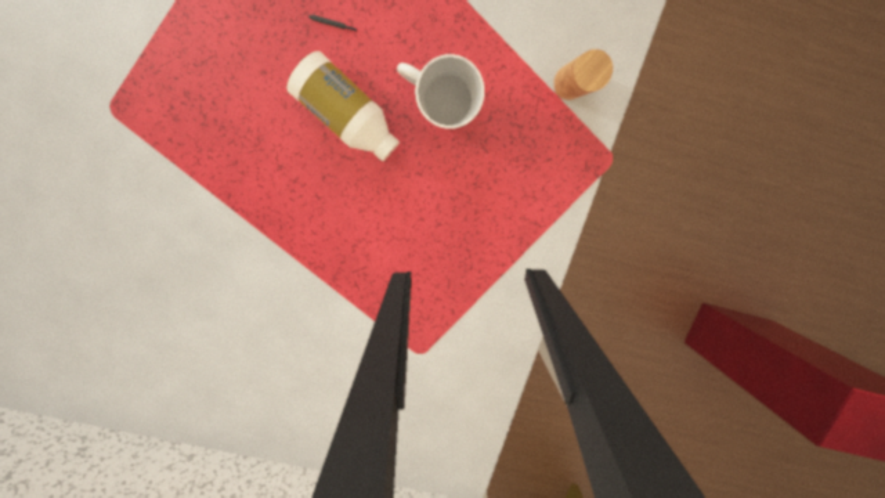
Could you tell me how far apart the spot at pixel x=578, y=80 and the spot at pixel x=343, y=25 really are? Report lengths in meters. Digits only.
0.269

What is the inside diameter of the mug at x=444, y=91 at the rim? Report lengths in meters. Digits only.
0.066

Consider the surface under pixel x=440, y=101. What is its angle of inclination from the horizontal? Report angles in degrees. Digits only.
0

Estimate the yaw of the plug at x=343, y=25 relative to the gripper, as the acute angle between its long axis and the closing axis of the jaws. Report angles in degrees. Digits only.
15

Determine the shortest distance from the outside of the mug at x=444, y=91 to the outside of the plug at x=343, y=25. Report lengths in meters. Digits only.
0.074

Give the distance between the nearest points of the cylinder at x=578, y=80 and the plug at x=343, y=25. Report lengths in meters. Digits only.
0.238

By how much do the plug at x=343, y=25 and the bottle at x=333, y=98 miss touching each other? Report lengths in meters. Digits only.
0.038

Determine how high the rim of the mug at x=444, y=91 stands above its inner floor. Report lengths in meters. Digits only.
0.069

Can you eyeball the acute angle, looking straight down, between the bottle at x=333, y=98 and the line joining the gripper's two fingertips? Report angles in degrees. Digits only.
43

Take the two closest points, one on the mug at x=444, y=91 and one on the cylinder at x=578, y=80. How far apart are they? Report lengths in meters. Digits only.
0.094

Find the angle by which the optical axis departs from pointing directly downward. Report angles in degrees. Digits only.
15

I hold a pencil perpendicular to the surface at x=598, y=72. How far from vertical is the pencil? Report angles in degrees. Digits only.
0

